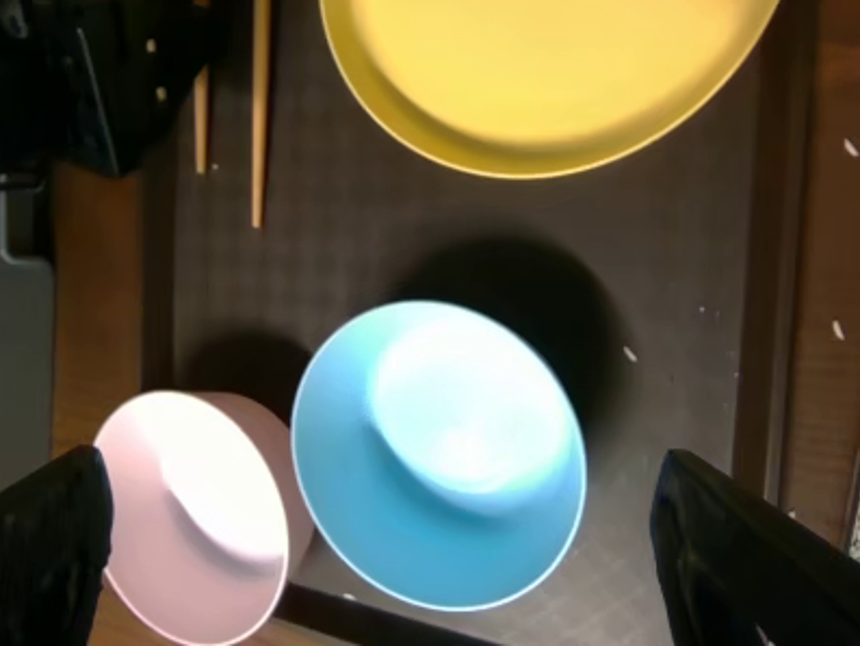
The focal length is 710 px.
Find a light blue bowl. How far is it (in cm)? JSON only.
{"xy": [438, 451], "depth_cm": 31.6}
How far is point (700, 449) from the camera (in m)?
0.271
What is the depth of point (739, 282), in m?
0.263
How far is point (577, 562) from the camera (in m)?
0.293
